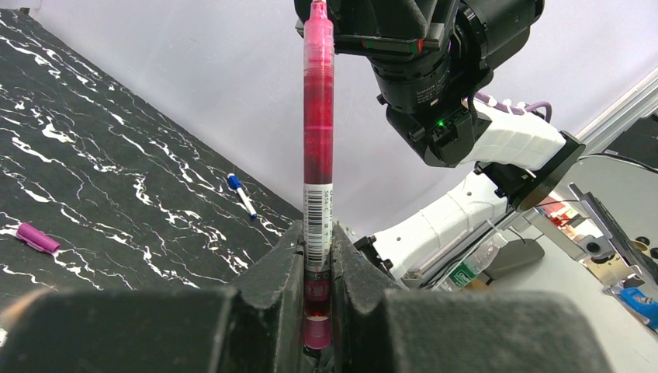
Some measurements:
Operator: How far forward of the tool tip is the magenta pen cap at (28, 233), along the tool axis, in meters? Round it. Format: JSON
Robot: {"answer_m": 0.10}
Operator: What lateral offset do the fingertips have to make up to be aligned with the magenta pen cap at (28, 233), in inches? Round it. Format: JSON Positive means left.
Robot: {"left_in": 12}
